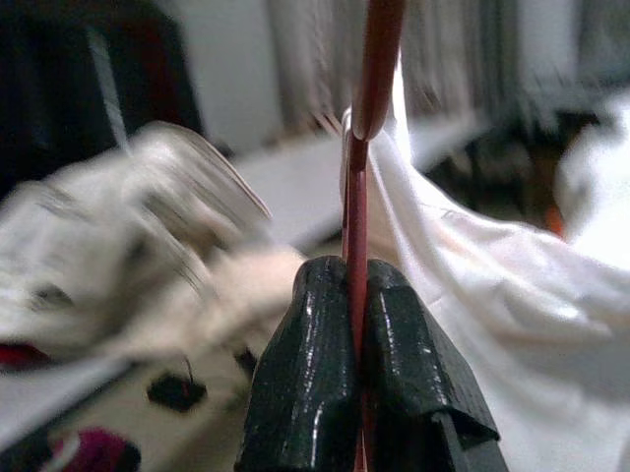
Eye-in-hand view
For this image, determine the depth of the surface at (266, 390). Give it in millimetres. A rough figure will do. Return JSON. Answer: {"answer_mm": 61}
At what distance from the camera does the surface at (478, 393) appear in millimetres? A rough figure will do. Return JSON. Answer: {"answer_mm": 62}
Estimate the distance that separates the surface at (127, 332) and the surface at (228, 291). Give it in millimetres. A rough figure will do. Return JSON. Answer: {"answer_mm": 99}
